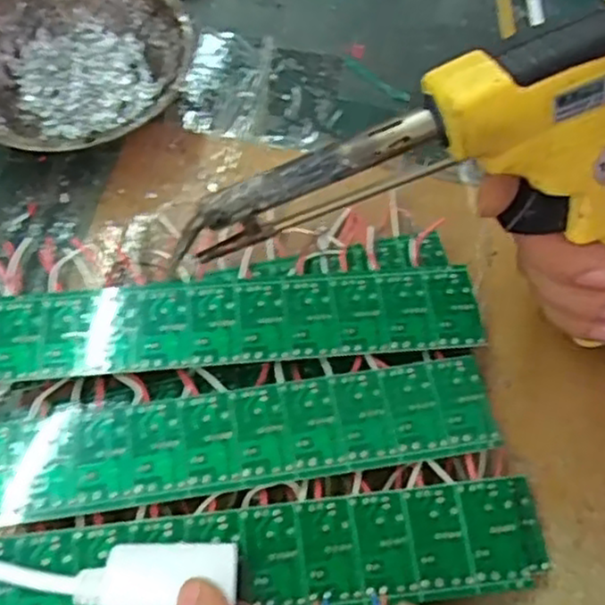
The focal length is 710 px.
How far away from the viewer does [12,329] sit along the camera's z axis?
290mm

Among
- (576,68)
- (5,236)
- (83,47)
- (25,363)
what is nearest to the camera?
(576,68)

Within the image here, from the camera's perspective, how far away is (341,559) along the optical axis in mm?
268

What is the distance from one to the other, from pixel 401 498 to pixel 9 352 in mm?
166

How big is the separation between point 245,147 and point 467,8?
17.1cm

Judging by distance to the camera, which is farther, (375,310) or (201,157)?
(201,157)

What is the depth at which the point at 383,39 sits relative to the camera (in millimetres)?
419

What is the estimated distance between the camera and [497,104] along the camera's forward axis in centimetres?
22.9

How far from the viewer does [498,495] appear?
28.1cm

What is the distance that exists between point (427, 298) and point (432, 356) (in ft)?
0.083

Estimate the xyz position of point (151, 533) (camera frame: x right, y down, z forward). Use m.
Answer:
(-0.056, 0.085, 0.263)

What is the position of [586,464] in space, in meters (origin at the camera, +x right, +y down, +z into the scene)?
(0.119, 0.068, 0.317)

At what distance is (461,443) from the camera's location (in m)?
0.287

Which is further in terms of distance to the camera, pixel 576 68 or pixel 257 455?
pixel 257 455

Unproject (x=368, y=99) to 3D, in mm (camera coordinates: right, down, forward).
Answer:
(37, -115, 401)

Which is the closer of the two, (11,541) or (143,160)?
(11,541)

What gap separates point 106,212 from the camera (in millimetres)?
355

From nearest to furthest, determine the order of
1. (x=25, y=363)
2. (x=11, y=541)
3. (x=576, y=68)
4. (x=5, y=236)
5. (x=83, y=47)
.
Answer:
(x=576, y=68)
(x=11, y=541)
(x=25, y=363)
(x=5, y=236)
(x=83, y=47)

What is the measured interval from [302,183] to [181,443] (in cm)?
11.1

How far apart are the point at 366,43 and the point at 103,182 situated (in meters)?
0.175

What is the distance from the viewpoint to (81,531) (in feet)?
0.859

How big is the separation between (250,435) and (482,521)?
9.2cm

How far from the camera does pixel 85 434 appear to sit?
27.4 cm
